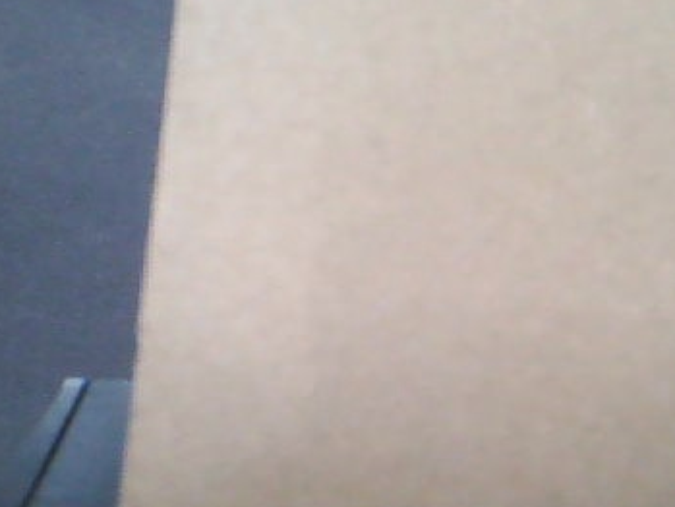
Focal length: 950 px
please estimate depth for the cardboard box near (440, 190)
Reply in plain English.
The distance from the camera to the cardboard box near (440, 190) is 8.3 cm.
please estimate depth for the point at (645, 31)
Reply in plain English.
In this image, the depth of the point at (645, 31) is roughly 8.3 cm.
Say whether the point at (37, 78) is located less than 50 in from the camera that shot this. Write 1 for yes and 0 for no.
1
